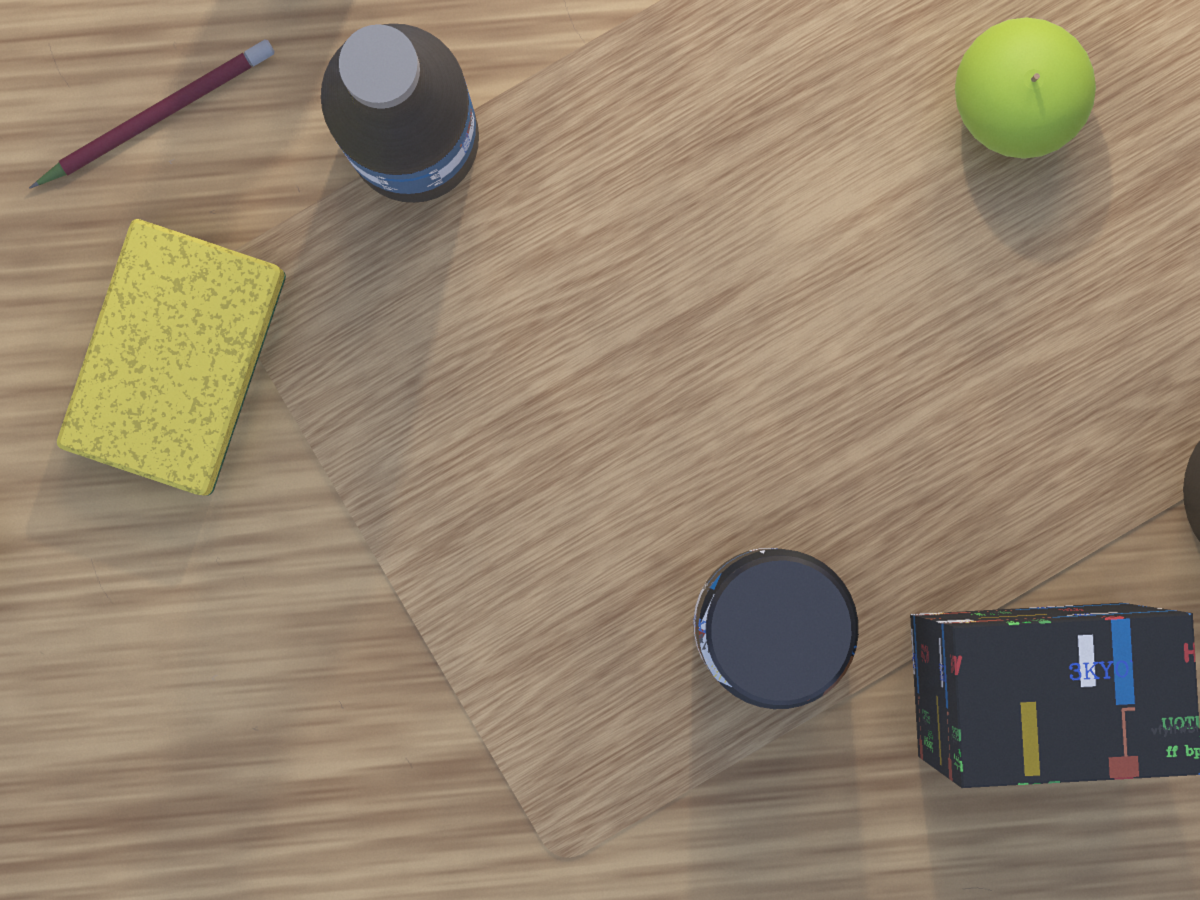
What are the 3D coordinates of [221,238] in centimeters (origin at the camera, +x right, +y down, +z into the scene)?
(-17.2, -9.6, 146.1)

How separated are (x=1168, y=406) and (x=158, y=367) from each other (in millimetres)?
454

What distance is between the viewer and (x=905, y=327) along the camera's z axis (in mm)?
1459

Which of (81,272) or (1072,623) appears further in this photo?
(81,272)

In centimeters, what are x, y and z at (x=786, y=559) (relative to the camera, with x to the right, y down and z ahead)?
(7.8, 4.6, 135.6)

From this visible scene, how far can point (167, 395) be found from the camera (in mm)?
1428

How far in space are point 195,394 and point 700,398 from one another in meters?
0.227

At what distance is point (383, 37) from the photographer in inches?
48.43

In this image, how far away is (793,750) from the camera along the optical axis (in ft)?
4.776

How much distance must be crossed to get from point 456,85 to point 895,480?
290mm

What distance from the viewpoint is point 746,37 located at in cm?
146.2

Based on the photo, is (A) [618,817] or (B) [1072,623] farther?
(A) [618,817]

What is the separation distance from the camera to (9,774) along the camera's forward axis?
1.455 metres

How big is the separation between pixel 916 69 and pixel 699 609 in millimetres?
271

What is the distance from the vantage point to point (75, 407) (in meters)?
1.428

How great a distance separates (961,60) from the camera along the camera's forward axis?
1437 mm
